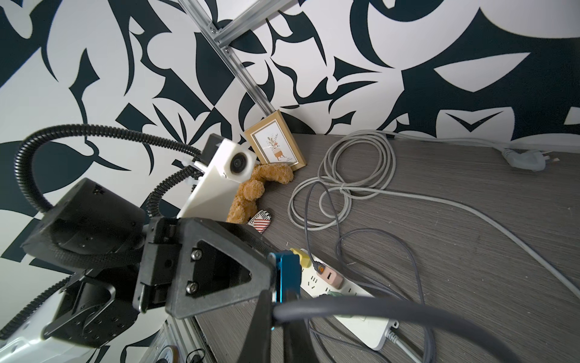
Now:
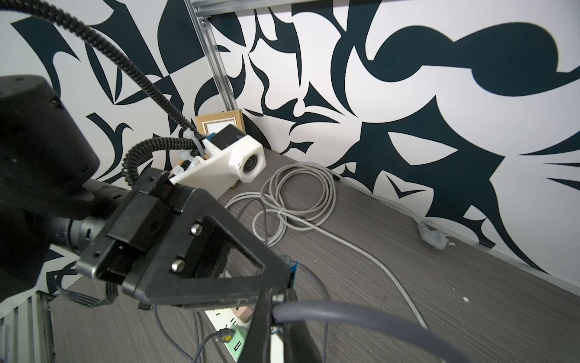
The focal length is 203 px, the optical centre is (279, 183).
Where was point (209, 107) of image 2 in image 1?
[251, 119]
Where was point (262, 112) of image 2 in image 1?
[297, 103]
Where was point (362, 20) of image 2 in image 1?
out of view
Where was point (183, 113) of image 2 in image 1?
[233, 133]
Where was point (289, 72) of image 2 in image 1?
[312, 56]
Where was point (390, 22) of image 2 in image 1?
out of view
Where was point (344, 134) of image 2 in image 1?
[385, 90]
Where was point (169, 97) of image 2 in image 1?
[219, 125]
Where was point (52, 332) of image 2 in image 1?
[199, 325]
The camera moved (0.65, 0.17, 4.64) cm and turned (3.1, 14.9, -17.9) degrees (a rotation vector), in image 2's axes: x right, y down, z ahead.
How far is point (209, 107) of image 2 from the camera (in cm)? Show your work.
Match in image 1: (251, 119)
Lens distortion: small
Corrected for the turn = (251, 119) rotated by (-3.1, -14.9, 17.9) degrees = (217, 113)
Parallax in x = 217 − 209 = 8 px, too small to triangulate
Depth by eye ≈ 70.1 cm
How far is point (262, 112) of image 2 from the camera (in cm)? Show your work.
Match in image 1: (297, 103)
Lens distortion: small
Corrected for the turn = (297, 103) rotated by (-3.1, -14.9, 17.9) degrees = (267, 117)
Parallax in x = 267 − 262 = 5 px, too small to triangulate
Depth by eye ≈ 66.9 cm
